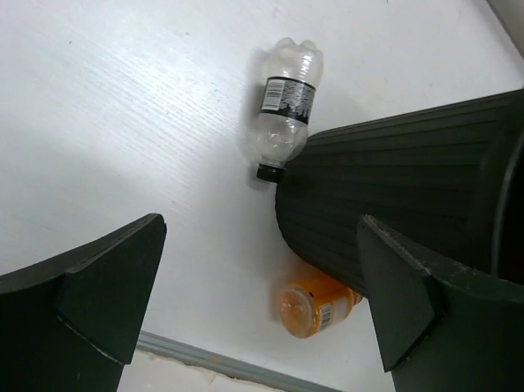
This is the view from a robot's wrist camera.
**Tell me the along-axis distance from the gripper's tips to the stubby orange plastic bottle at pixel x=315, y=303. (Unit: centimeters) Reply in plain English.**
Counting only the direction the gripper points, the stubby orange plastic bottle at pixel x=315, y=303 is ahead of the jaw tips by 5.8 centimeters.

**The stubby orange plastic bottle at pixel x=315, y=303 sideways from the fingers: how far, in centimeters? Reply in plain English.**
The TCP must translate sideways to align with the stubby orange plastic bottle at pixel x=315, y=303, by 5.4 centimeters to the right.

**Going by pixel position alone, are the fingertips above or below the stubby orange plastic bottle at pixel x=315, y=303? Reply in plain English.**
In the frame, the fingertips are above the stubby orange plastic bottle at pixel x=315, y=303.

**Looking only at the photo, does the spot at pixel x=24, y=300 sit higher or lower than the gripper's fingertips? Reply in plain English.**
In the photo, the spot at pixel x=24, y=300 appears lower than the gripper's fingertips.

